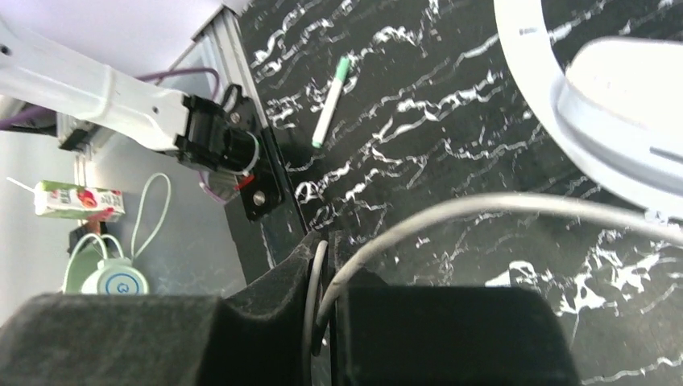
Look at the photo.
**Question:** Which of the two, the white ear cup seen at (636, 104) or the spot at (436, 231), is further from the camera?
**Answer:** The spot at (436, 231) is farther.

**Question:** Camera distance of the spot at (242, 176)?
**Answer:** 52.1 centimetres.

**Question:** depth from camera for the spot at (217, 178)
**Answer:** It's 56.9 centimetres away.

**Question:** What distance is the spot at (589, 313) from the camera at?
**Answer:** That's 28.9 centimetres.

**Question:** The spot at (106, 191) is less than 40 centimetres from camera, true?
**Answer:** no

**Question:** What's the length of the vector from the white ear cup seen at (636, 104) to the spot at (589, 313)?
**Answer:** My estimate is 23.3 centimetres.

